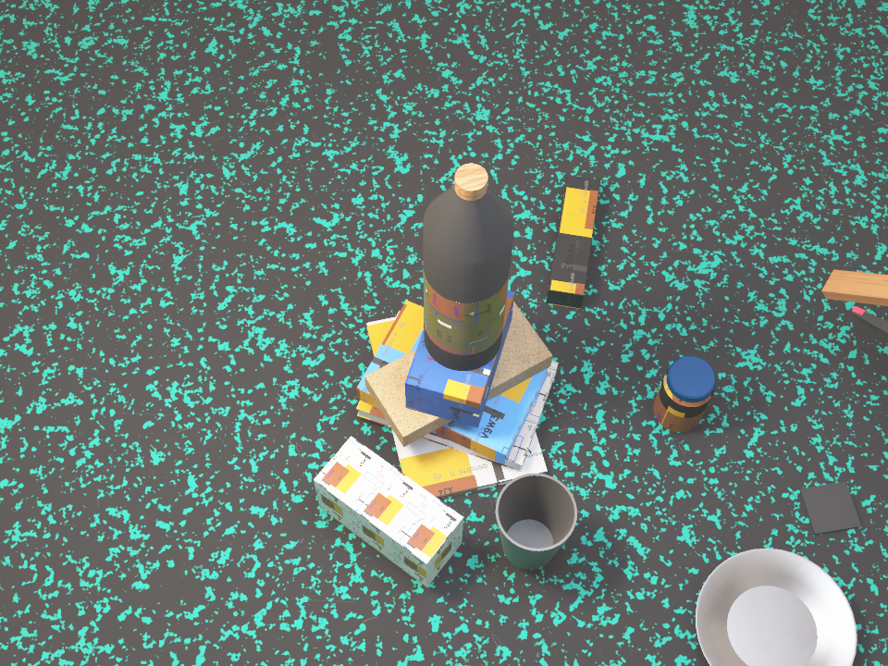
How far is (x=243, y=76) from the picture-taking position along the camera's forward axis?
176.1cm

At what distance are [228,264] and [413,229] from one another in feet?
0.82

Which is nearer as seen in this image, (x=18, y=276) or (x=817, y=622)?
(x=817, y=622)

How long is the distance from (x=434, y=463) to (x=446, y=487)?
0.111ft

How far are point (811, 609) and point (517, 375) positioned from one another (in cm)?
42.9

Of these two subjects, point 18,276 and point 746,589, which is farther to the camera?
point 18,276

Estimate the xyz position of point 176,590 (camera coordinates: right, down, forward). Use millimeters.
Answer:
(-308, 296, 1413)

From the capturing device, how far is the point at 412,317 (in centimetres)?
150.8

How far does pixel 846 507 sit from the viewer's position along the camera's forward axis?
4.802 feet

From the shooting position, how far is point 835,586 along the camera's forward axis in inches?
55.20

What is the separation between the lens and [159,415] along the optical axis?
1515 mm

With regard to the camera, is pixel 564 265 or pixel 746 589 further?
pixel 564 265

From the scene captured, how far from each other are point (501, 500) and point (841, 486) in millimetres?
429

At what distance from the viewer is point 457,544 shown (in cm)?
142.3

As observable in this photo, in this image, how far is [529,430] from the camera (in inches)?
58.04

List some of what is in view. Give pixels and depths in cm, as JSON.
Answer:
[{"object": "box", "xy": [388, 511], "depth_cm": 136.3}, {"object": "bottle", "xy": [466, 271], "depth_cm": 117.2}]

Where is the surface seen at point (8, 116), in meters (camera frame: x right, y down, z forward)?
(-0.611, -0.304, 1.724)

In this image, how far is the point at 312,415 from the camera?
1517 millimetres
